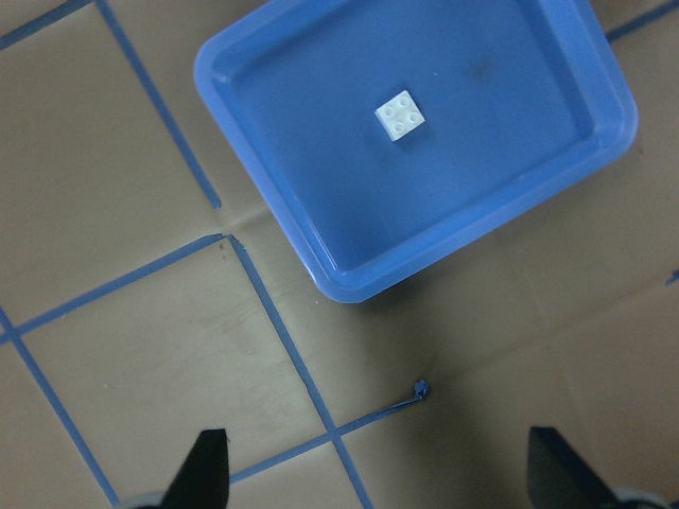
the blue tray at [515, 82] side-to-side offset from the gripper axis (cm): right: 15
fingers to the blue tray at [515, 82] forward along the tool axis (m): 0.34
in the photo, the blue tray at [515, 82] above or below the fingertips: above
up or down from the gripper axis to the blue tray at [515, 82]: up
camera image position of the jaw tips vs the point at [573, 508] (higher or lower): higher
